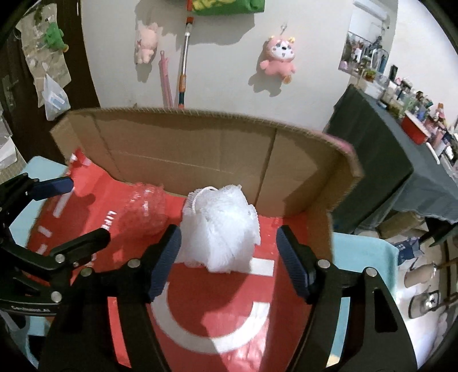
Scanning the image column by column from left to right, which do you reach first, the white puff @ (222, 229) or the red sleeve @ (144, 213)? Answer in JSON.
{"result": "the red sleeve"}
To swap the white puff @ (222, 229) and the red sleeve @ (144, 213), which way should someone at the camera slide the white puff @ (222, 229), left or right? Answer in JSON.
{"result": "left"}
